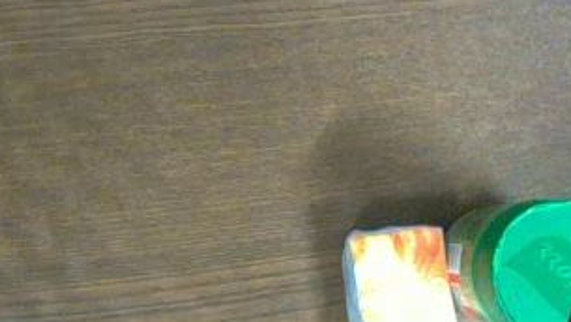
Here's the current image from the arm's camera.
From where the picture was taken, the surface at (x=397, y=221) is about 36.4 cm away.
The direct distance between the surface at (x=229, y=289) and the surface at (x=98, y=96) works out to 14.2 cm.
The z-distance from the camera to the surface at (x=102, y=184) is 36.0 cm.
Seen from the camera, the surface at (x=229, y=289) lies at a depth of 35.5 cm.
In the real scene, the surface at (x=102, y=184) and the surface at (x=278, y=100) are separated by 11.8 cm, point to point.
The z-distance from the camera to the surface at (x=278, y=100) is 37.1 cm.
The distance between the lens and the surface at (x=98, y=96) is 36.7 cm.
